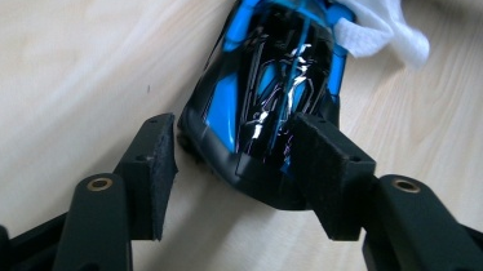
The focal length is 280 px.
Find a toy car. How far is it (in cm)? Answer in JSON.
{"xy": [270, 79], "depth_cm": 9.8}
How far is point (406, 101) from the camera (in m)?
0.180
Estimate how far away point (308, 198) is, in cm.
8.5
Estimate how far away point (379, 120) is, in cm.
16.7
